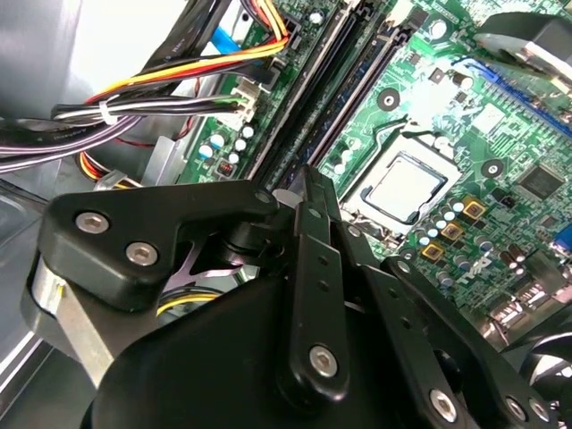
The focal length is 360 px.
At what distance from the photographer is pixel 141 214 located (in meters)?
0.08

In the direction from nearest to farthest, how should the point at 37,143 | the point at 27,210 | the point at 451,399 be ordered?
the point at 451,399 < the point at 37,143 < the point at 27,210

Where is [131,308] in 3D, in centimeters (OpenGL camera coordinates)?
(-3.2, -2.0, -7.3)

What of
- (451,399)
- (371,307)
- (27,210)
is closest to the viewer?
(451,399)

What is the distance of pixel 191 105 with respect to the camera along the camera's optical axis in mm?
152

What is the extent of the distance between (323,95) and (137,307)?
0.481 feet

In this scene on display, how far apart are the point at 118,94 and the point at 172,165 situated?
83mm

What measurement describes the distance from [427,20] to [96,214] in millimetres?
170

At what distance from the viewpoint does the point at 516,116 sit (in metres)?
0.19

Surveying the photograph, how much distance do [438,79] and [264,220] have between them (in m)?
0.13

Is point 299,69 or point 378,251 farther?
point 378,251

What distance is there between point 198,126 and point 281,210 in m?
0.11

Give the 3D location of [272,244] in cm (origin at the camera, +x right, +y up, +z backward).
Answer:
(-0.4, -1.1, -11.5)

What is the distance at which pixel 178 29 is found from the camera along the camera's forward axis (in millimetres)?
127

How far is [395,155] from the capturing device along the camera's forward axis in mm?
199

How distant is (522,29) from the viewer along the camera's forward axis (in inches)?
4.63

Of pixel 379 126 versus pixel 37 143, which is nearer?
pixel 37 143

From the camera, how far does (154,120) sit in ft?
0.72

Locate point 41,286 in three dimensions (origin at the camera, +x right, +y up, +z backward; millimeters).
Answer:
(-53, -16, -77)

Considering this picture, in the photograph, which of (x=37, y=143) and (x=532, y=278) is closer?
(x=37, y=143)

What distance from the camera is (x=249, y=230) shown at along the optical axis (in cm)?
11.1

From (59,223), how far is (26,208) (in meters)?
0.13

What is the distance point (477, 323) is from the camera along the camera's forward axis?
254mm
